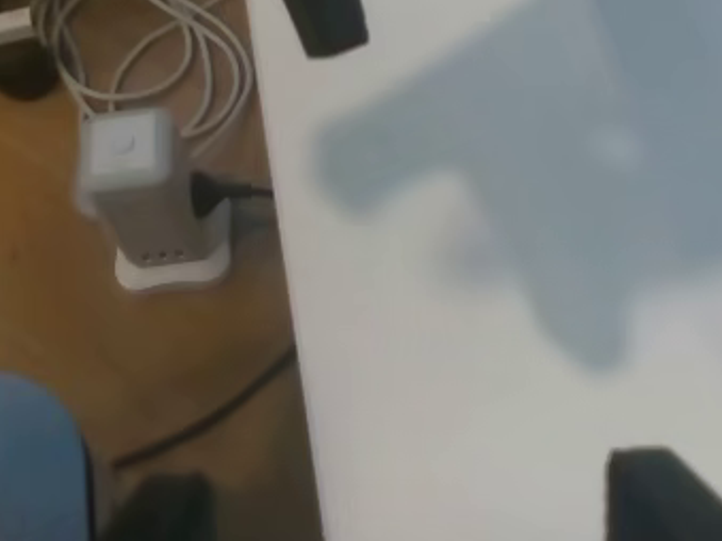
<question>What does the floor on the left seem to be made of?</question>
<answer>It looks like it is made of wood or a wood-look material.</answer>
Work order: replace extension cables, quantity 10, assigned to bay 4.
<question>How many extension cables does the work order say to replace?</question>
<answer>The work order says to replace 10 extension cables.</answer>
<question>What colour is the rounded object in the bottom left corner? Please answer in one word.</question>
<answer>Blue</answer>
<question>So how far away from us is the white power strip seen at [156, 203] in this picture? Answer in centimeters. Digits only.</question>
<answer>110.5</answer>
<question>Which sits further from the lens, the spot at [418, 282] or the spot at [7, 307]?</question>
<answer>spot at [7, 307]</answer>
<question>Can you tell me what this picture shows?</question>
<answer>A blurry view looks down past the edge of a white surface with shadows on it, with a tower-shaped power outlet and coiled cables on the brown floor to the left.</answer>
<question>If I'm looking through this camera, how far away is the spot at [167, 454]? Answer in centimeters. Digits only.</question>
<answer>111.8</answer>
